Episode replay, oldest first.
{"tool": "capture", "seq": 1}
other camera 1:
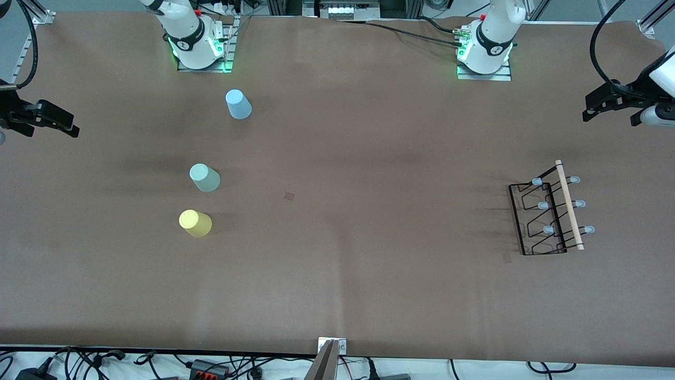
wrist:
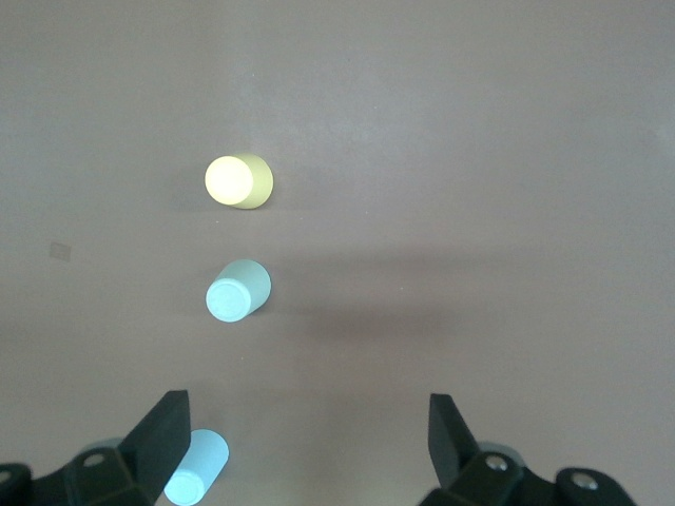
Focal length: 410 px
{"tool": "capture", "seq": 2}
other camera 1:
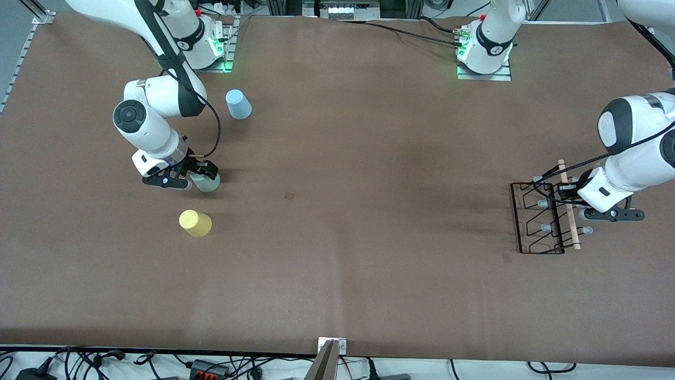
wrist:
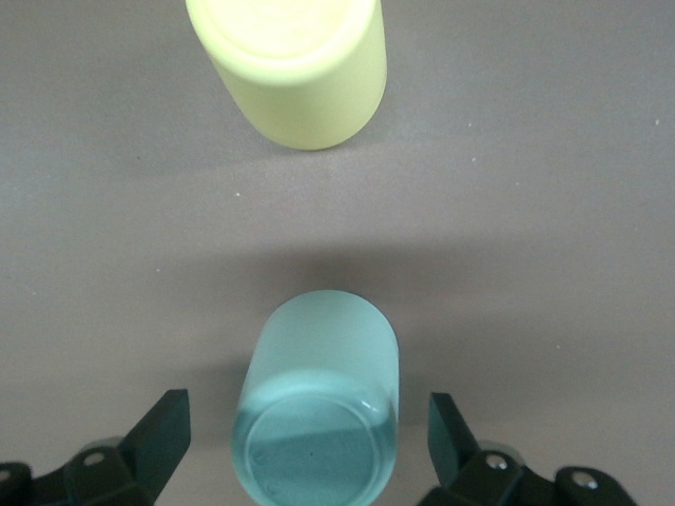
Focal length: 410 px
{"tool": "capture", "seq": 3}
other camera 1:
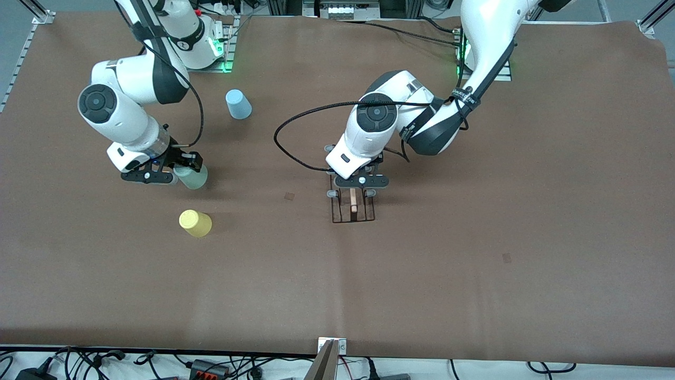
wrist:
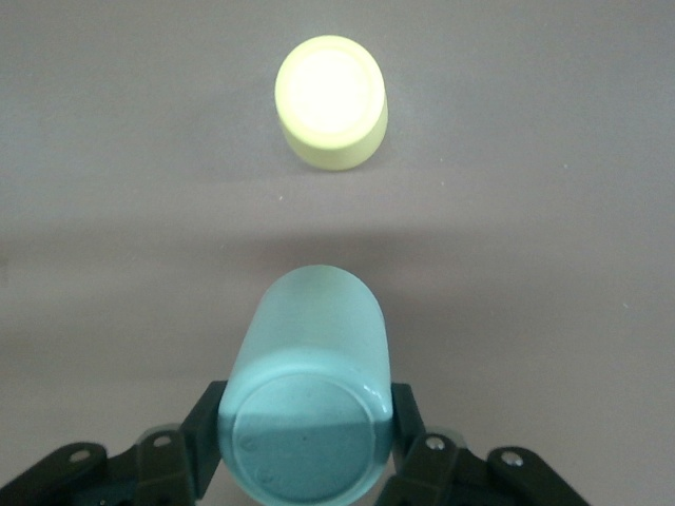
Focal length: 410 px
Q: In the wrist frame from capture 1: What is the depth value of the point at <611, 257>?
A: 0.560 meters.
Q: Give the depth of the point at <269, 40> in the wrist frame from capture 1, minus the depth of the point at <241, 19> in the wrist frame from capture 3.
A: 0.250 meters.
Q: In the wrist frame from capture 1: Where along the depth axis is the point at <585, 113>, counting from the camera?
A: 0.530 meters.
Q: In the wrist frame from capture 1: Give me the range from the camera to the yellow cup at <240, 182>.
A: 0.481 meters.
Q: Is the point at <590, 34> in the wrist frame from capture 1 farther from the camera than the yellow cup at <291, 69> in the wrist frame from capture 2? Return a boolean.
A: True
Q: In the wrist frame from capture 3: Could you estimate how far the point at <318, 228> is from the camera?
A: 0.302 meters.
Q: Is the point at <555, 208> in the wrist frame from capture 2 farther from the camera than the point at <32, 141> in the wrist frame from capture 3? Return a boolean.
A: False
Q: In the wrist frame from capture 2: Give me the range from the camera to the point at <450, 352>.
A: 0.210 meters.
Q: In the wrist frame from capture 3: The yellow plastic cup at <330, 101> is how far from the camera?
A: 0.211 meters.
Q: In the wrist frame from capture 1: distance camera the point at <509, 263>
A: 0.566 meters.
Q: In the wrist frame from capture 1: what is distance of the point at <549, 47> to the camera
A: 0.518 meters.
